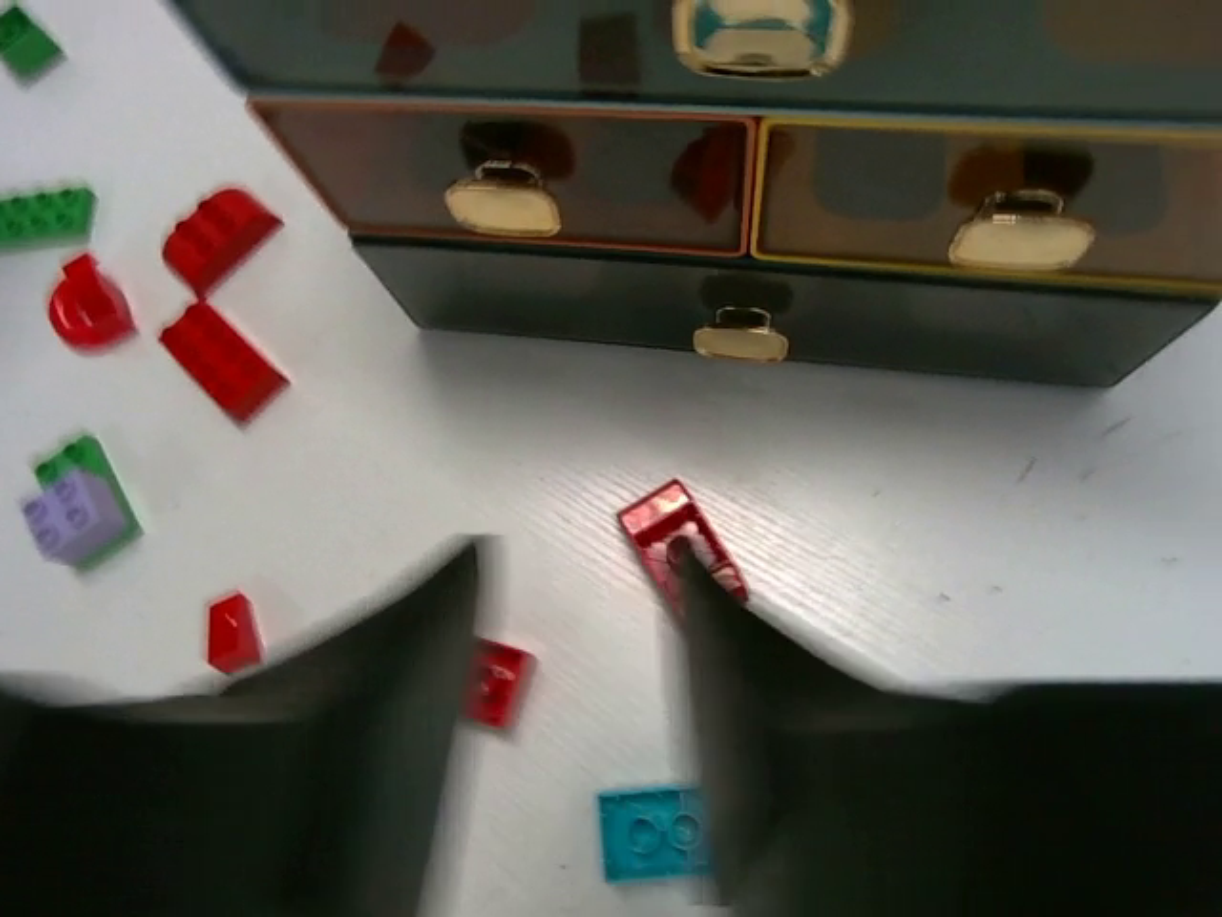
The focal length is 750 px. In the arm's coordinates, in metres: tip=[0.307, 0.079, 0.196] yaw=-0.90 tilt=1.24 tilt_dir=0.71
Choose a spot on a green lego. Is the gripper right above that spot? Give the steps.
Green lego: at (83, 453)
Spot straight below the gripper: (646, 654)
Offset right in the picture ≈ -0.286 m
Offset up in the picture ≈ 0.099 m
Picture right, in the arm's axes = (cos(yaw), sin(yaw)) = (cos(-0.90), sin(-0.90)) = (0.622, -0.783)
Picture up, in the arm's axes = (-sin(yaw), cos(yaw)) = (0.783, 0.622)
Move = offset right × picture right + offset up × picture up = -0.286 × (0.622, -0.783) + 0.099 × (0.783, 0.622) = (-0.100, 0.286) m
New position = tip + move = (0.307, 0.079) + (-0.100, 0.286) = (0.207, 0.365) m
Distance to move = √((-0.100)² + 0.286²) = 0.303 m
Lined up (within 0.02 m)? 0.303 ≥ 0.02, so no
